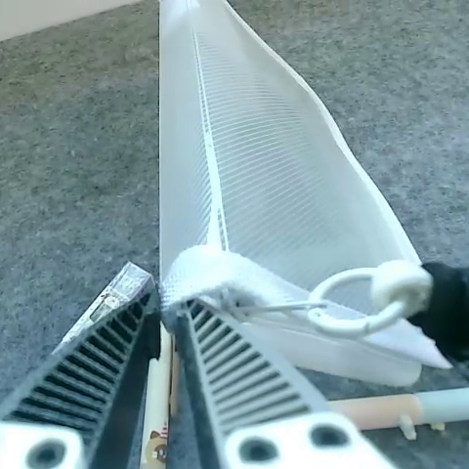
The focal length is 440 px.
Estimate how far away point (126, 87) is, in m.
0.36
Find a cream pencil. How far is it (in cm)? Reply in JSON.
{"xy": [156, 411], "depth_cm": 20.4}
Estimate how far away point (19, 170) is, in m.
0.31
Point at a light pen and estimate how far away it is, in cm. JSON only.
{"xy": [409, 405], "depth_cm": 19.1}
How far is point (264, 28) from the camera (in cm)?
39.7
